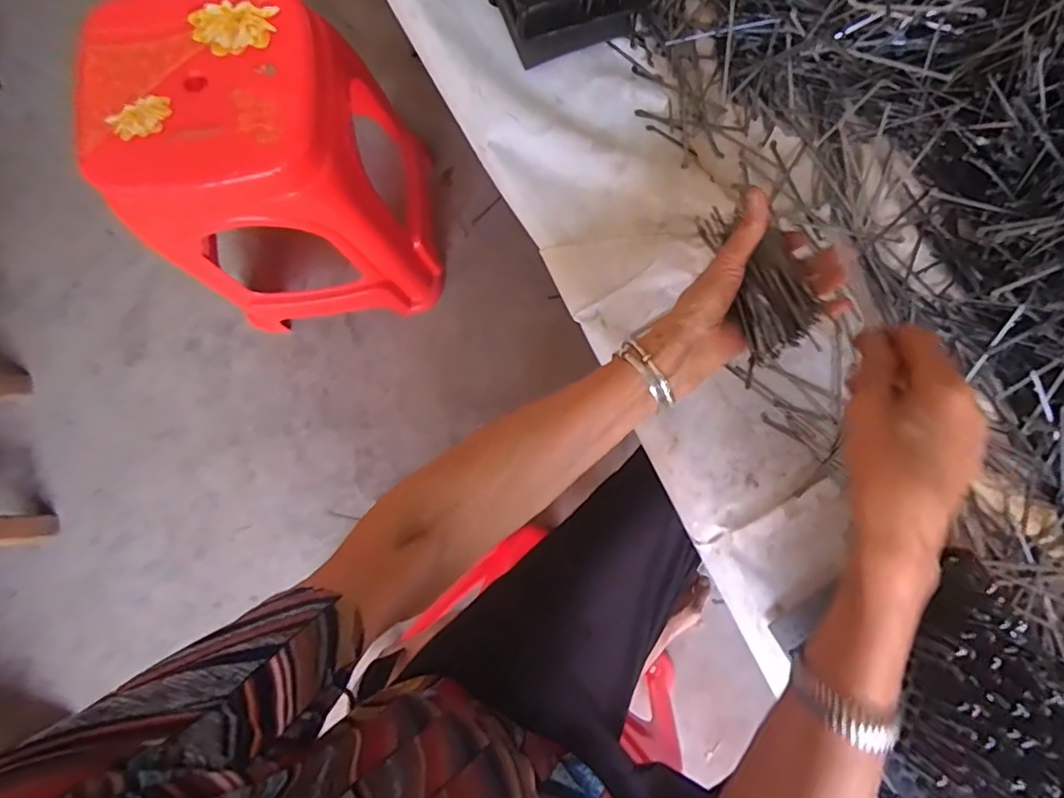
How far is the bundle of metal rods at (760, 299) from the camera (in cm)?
44.4
